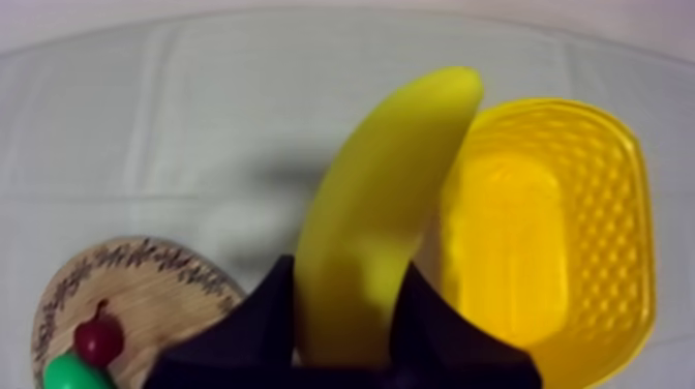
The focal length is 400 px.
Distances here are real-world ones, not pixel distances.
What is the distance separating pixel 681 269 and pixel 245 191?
1.642 ft

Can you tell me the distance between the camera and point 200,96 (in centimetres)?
37.2

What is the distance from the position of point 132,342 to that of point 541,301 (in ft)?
1.31

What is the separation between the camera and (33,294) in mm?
328

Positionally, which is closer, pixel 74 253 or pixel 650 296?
pixel 650 296

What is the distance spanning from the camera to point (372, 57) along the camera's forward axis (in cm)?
38.6

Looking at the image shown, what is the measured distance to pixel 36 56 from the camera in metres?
0.38

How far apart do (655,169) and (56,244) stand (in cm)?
68.4

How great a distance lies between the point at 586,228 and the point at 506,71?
0.593 ft

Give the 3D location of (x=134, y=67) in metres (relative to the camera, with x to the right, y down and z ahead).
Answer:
(-0.246, -0.141, 0.376)

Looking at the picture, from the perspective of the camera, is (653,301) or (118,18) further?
(118,18)

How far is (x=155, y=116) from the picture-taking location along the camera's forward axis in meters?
0.37

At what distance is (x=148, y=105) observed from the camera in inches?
14.52

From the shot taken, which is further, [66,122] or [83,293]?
[66,122]

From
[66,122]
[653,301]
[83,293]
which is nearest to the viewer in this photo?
[653,301]

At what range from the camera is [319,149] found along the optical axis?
0.37 m

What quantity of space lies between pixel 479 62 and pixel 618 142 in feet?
0.55

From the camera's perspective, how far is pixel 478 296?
0.35 m

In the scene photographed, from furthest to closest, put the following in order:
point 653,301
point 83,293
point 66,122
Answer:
point 66,122, point 83,293, point 653,301

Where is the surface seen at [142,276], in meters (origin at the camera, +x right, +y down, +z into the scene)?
(-0.203, 0.076, 0.332)

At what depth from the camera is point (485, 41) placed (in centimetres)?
39.6

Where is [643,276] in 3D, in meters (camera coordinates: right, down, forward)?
(0.235, 0.067, 0.266)

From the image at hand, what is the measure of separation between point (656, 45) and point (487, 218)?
0.37 m
